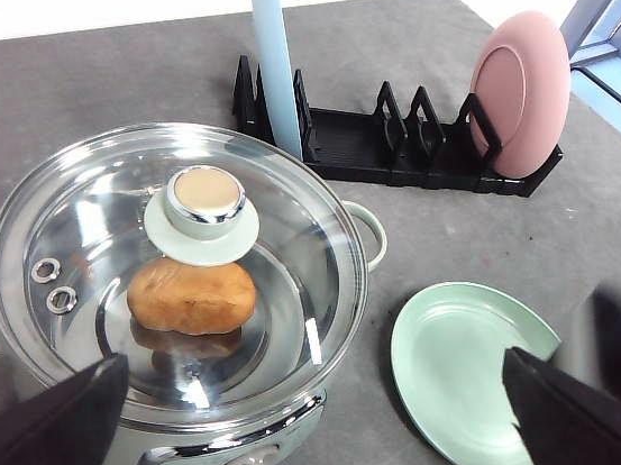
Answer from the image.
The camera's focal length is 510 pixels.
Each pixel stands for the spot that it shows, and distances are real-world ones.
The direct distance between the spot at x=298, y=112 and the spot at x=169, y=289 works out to 12 inches.
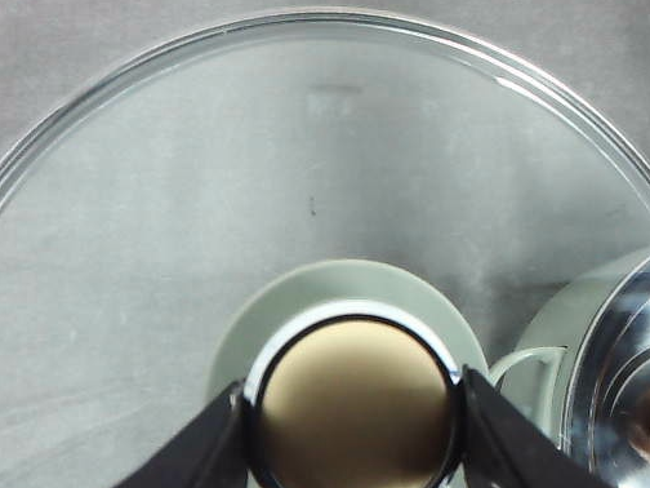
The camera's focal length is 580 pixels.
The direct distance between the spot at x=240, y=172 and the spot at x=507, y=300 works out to 9 inches.
